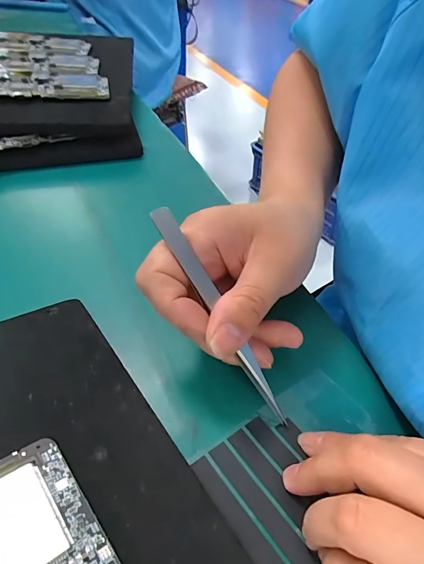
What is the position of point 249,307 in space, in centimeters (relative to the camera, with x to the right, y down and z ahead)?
(1.7, 1.3, 17.0)

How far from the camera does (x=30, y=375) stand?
191 mm

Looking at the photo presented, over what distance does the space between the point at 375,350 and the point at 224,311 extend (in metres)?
0.098

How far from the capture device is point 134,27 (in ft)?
3.226

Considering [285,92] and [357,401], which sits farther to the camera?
[285,92]

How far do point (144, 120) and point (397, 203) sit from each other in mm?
302

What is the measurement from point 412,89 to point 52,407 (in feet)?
0.772

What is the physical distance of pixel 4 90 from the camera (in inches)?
15.75

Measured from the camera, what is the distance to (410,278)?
194mm

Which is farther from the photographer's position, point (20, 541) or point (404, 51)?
point (404, 51)

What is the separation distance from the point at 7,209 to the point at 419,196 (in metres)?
0.336

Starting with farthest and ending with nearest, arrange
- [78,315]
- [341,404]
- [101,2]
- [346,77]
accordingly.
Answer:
[101,2] → [346,77] → [78,315] → [341,404]

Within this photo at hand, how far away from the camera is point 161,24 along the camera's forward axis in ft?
3.410

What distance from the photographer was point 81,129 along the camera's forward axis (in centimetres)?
37.6

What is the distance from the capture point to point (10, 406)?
0.577 ft

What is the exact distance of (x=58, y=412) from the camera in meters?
0.176

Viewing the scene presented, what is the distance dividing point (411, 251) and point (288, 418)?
10.9 cm

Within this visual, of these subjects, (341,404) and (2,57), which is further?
(2,57)

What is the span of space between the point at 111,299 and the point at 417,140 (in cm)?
30.9

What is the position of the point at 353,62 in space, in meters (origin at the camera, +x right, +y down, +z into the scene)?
(0.086, -0.130, 0.245)

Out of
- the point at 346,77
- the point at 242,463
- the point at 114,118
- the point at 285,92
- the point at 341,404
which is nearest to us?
the point at 242,463

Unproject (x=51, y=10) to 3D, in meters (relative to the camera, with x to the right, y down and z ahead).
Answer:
(-0.312, -0.518, 0.812)

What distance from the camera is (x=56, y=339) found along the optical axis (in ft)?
0.694
